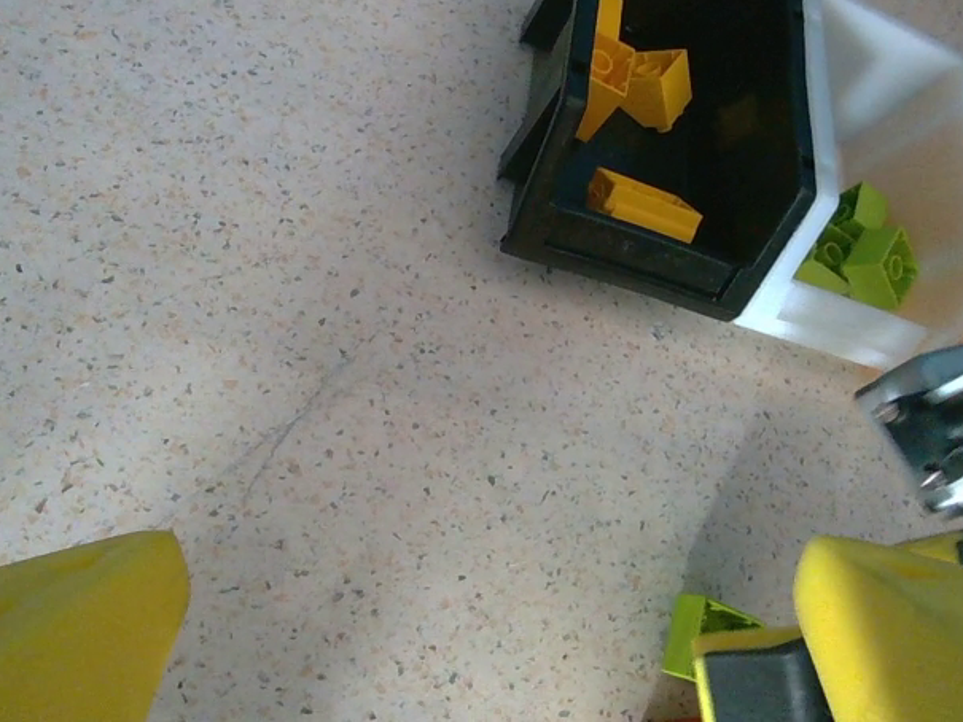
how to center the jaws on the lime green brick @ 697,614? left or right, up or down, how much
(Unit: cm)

right 8.6; down 14.2

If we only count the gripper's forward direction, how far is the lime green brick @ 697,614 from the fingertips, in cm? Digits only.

10.8

